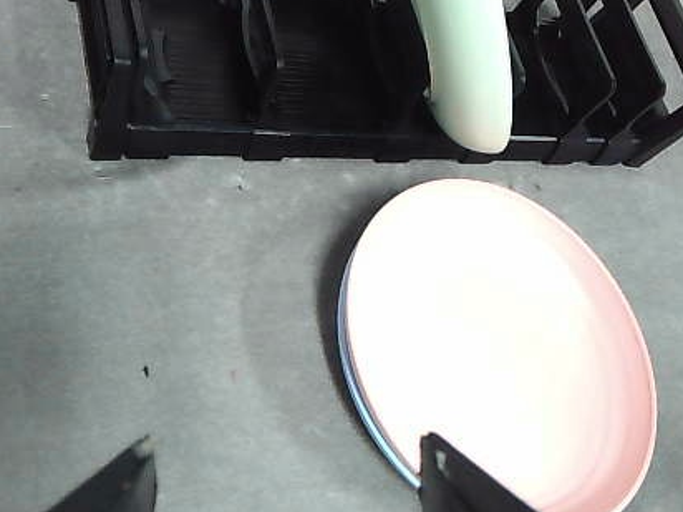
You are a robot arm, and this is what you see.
Comparing how far the rack at (196, 98) and the green plate at (451, 24) are from the camera, the farther is the rack.
Seen from the camera, the pink plate at (503, 343) lies at a depth of 18 in.
The surface at (271, 184) sits 17 in from the camera.
